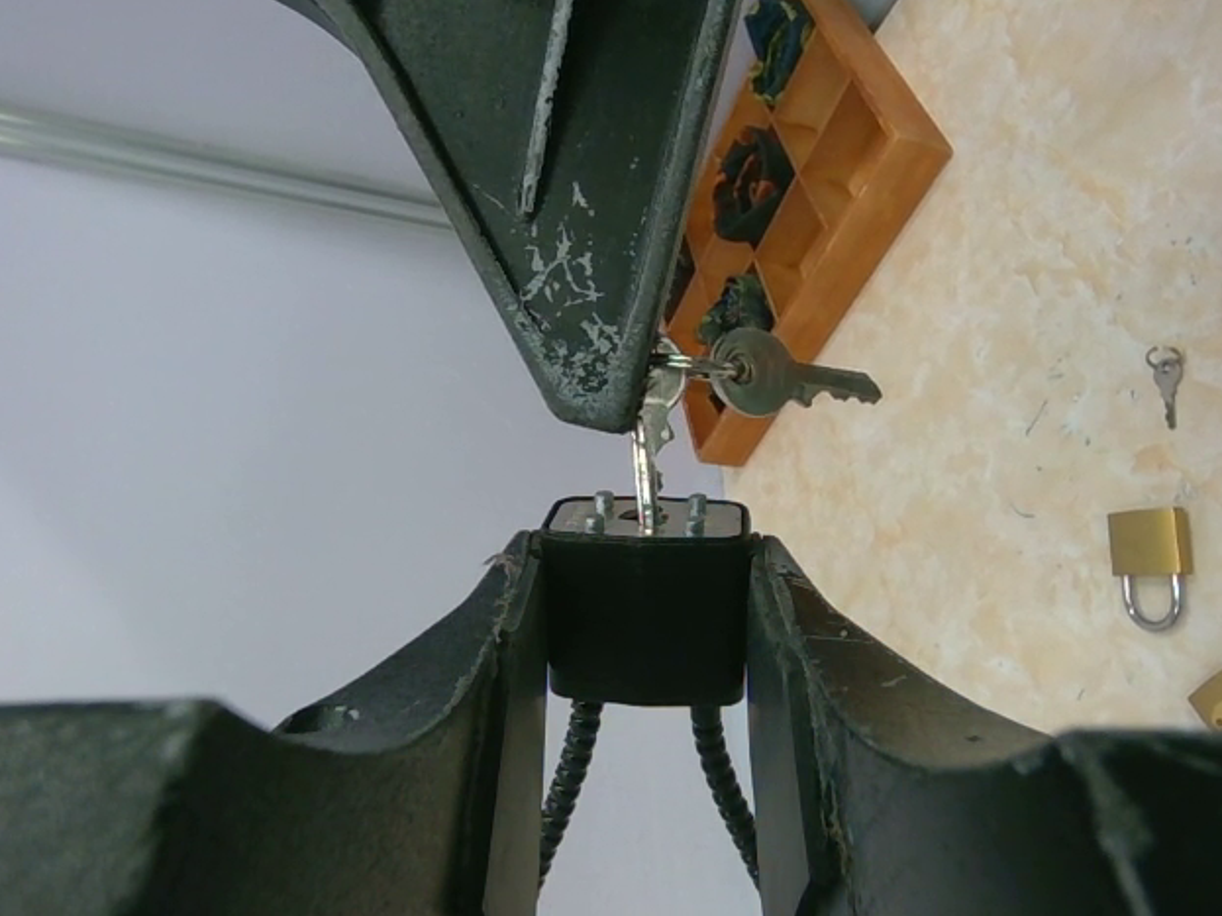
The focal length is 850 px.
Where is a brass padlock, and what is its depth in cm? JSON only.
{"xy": [1150, 538], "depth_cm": 39.8}
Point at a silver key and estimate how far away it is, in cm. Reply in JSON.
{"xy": [769, 379], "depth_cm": 14.8}
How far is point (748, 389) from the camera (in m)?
0.148
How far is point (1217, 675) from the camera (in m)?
0.362
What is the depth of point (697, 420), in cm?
81.1
